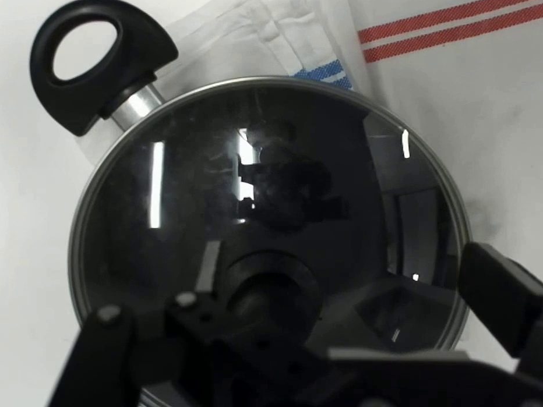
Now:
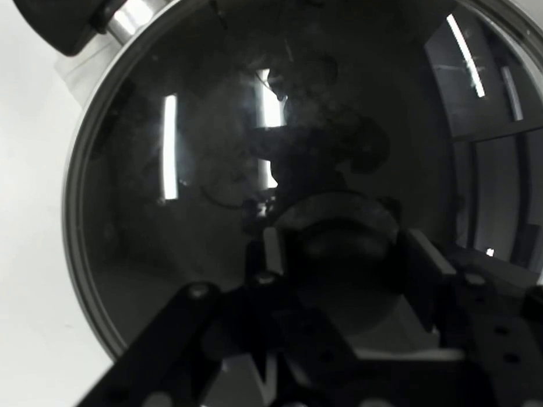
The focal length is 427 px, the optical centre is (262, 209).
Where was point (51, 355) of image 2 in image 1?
[49, 365]
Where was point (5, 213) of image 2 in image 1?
[14, 242]
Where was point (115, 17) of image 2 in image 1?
[118, 110]
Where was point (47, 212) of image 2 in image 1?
[51, 242]
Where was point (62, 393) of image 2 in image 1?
hidden
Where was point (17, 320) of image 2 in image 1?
[20, 333]
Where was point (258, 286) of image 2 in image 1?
on the gripper
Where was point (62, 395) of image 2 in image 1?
hidden
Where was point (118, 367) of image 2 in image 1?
on the gripper
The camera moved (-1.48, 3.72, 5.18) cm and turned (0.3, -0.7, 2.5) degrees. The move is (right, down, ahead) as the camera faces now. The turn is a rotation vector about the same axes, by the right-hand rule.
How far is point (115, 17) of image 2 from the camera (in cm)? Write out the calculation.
Same point in image 1: (118, 110)
Lens distortion: small
With the camera's turn undone = (118, 110) rotated by (-0.3, 0.7, -2.5) degrees = (120, 119)
Parallax in y = 119 - 17 = 102 px
Pixels from centre = 119 - 209 = -90 px
Depth = (focal length × move down - pixels from centre × move ahead) / parallax = (427 × 3.72 - (-90) × 5.18) / 102 = (1588.44 - (-466.2)) / 102 = 2054.64 / 102 = 20.1 cm
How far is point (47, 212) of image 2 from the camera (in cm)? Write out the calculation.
Same point in image 1: (51, 242)
Lens distortion: small
With the camera's turn undone = (51, 242) rotated by (-0.3, 0.7, -2.5) degrees = (59, 253)
Parallax in y = 253 - 212 = 41 px
Pixels from centre = 253 - 209 = 44 px
Depth = (focal length × move down - pixels from centre × move ahead) / parallax = (427 × 3.72 - 44 × 5.18) / 41 = (1588.44 - 227.92) / 41 = 1360.52 / 41 = 33.2 cm
